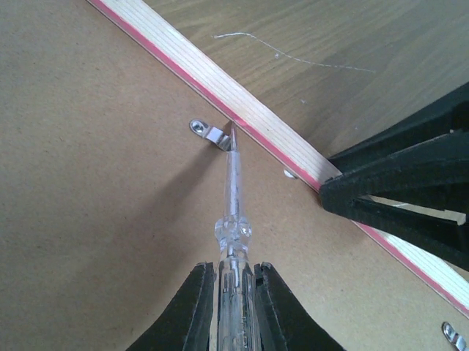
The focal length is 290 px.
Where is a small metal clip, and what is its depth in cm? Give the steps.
Location: (210, 133)
Edge pixels: (191, 121), (229, 144)
Span in the image = sqrt((229 - 191)^2 + (144 - 121)^2) = 44 px
True span ≈ 2.1 cm
Depth = focal length * true span / span in the image = 290 * 2.1 / 44 = 13.8 cm
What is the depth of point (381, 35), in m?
0.20
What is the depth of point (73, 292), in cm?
10.9
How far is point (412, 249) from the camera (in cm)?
16.0
